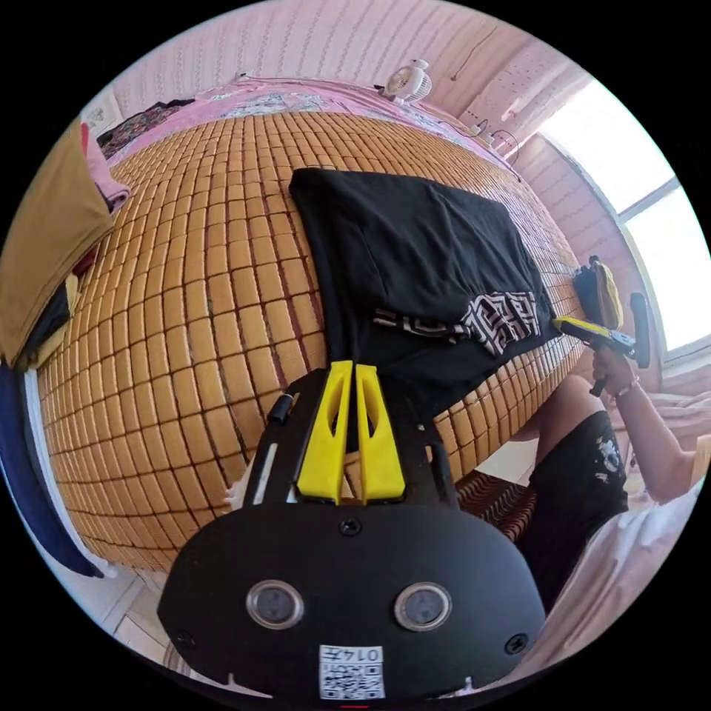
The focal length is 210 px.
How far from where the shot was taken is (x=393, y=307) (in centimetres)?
18.4

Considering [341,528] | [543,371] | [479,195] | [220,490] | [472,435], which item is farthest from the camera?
[479,195]

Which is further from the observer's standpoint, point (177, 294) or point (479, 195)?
point (479, 195)

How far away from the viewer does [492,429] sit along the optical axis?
205 mm

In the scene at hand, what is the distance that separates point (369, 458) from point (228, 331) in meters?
0.15

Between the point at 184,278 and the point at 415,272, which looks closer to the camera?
the point at 184,278

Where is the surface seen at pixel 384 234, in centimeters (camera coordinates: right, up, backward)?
(2.9, 13.7, -19.7)

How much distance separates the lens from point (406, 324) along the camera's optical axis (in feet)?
0.62

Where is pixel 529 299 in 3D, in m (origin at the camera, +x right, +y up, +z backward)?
(0.286, 0.105, -0.266)

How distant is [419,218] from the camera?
22.8 centimetres

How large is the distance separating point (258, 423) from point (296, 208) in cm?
22.8

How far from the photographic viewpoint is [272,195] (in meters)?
0.19

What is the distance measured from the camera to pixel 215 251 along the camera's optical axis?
0.513 ft

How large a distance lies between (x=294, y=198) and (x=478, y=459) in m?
0.37

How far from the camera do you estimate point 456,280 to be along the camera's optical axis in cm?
21.8

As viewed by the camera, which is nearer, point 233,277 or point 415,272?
point 233,277

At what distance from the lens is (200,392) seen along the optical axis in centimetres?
13.4

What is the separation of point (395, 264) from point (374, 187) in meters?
0.14

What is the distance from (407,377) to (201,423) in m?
0.18

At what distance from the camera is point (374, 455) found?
71 millimetres

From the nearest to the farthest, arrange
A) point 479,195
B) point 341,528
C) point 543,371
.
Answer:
point 341,528, point 543,371, point 479,195

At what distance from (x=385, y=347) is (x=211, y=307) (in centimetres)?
15.7

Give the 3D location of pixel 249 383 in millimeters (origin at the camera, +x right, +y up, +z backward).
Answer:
(-84, -16, -149)
